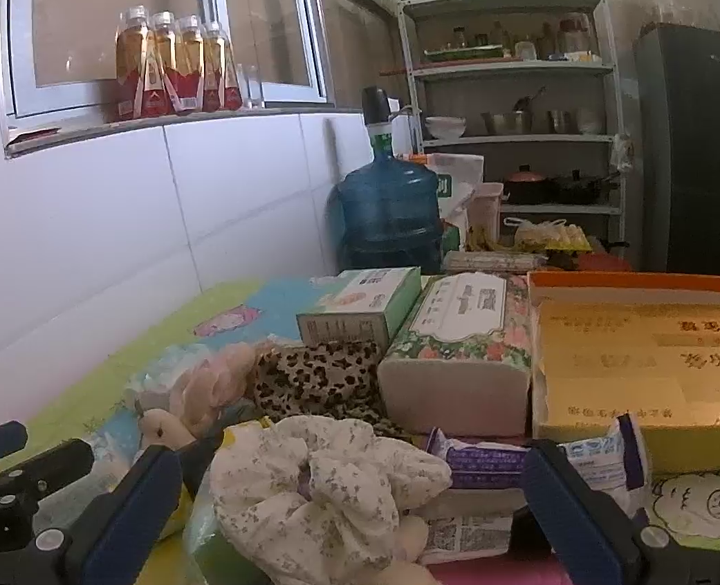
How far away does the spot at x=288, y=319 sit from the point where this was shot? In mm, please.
449mm
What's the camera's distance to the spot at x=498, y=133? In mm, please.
1911mm
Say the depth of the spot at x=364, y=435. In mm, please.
192mm
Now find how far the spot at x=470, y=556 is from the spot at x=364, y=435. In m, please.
0.08m
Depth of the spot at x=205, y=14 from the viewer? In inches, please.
29in
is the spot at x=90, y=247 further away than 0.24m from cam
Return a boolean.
True
